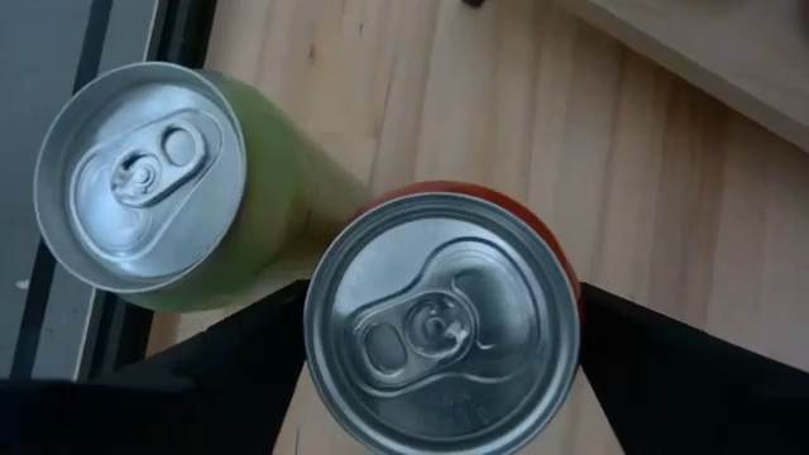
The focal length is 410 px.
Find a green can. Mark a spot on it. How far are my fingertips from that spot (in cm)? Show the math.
Where the fingertips would meet: at (445, 302), depth ≈ 11.0 cm
Green can: at (190, 191), depth ≈ 8.8 cm
Forward = object depth - fingertip depth = 8.8 - 11.0 = -2.2 cm
Right of the fingertips ≈ -5.7 cm
Down from the fingertips ≈ -2.8 cm
Distance = sqrt(forward^2 + right^2 + down^2) = sqrt((-2.2)^2 + (-5.7)^2 + (-2.8)^2) = 6.7 cm
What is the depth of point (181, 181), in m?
0.089
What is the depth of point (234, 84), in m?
0.097
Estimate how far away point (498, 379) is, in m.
0.080
